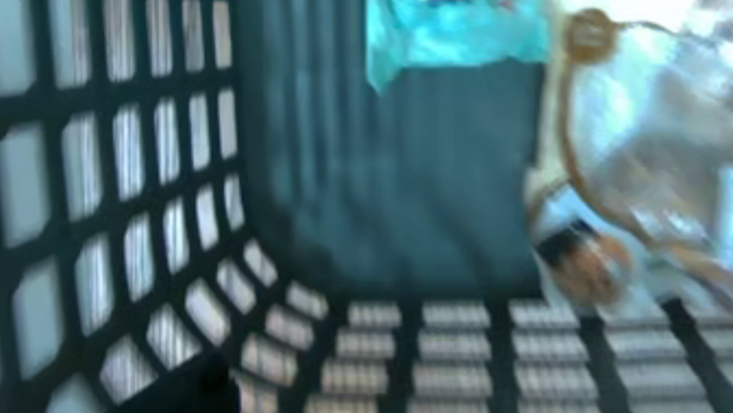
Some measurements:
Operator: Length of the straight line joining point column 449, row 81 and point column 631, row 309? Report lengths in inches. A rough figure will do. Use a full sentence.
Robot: The direct distance between point column 449, row 81 and point column 631, row 309 works out to 5 in.
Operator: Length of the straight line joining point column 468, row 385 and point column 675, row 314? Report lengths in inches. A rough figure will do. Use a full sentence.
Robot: The direct distance between point column 468, row 385 and point column 675, row 314 works out to 4 in.
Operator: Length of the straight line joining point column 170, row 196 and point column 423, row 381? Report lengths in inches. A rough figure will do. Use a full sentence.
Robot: The direct distance between point column 170, row 196 and point column 423, row 381 works out to 4 in.
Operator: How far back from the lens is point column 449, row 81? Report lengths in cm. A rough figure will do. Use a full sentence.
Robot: The distance between the lens and point column 449, row 81 is 30 cm.
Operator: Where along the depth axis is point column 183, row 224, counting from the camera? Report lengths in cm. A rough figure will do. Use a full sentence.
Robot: Point column 183, row 224 is at a depth of 26 cm.
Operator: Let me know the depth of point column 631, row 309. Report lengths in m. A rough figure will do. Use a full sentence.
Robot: The estimated depth of point column 631, row 309 from the camera is 0.28 m.
